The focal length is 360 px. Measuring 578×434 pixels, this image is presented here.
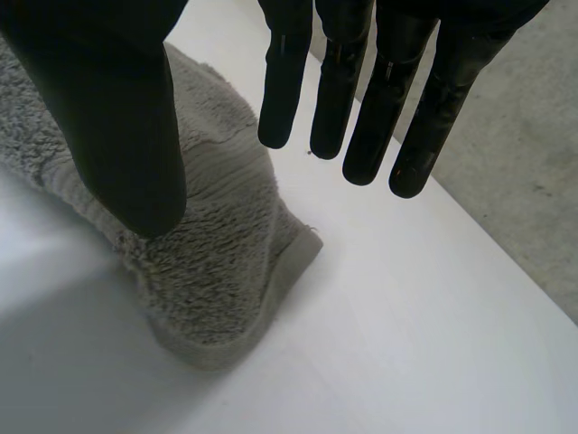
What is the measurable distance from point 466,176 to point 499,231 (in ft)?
0.370

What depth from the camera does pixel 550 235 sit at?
1.914 feet

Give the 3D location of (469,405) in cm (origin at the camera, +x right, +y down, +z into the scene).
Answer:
(12.7, 13.3, 24.5)

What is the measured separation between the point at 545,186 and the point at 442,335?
0.437 meters

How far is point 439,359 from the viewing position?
0.256 metres

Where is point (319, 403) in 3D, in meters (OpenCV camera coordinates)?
(0.016, 0.093, 0.173)

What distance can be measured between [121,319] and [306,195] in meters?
0.188

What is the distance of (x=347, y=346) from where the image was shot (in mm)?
210

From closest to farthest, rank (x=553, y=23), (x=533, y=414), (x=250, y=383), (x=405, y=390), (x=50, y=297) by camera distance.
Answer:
(x=50, y=297) < (x=250, y=383) < (x=405, y=390) < (x=533, y=414) < (x=553, y=23)

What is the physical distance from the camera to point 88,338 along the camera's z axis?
131mm

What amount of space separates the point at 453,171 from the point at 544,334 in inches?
11.69

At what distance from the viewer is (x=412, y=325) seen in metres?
0.265

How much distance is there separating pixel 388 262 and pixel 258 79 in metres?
0.270

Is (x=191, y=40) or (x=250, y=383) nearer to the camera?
(x=250, y=383)

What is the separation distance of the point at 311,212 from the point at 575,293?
22.24 inches

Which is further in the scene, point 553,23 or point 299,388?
point 553,23

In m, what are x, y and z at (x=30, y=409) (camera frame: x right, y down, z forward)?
(-0.079, 0.060, 0.109)

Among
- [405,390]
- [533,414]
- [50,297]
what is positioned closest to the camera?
[50,297]

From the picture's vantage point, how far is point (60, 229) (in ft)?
0.494

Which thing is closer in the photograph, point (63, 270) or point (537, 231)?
point (63, 270)

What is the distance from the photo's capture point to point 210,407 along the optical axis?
14.1cm

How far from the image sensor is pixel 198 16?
45.0 cm

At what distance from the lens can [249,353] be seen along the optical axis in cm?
16.7
